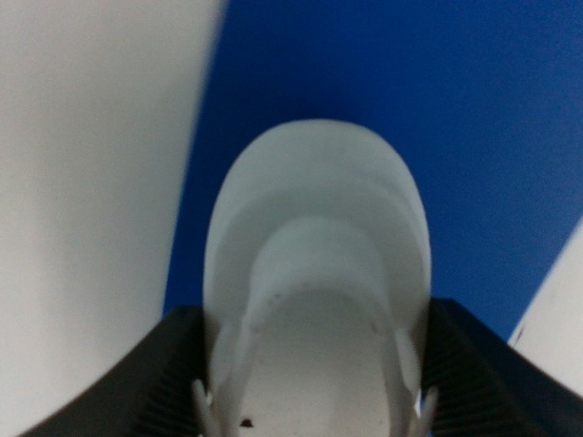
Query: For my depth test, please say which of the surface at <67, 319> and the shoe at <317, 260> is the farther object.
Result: the surface at <67, 319>
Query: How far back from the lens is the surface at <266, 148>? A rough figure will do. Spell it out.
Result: twelve centimetres
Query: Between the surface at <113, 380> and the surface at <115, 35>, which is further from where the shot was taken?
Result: the surface at <115, 35>
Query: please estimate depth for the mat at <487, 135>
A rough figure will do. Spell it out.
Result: thirteen centimetres
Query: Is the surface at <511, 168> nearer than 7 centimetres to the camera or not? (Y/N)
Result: N
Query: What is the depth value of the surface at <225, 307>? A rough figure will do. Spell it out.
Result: twelve centimetres
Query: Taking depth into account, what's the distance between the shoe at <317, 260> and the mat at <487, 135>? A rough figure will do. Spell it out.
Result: five centimetres
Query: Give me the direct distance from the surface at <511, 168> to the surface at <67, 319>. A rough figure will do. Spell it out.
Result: twelve centimetres
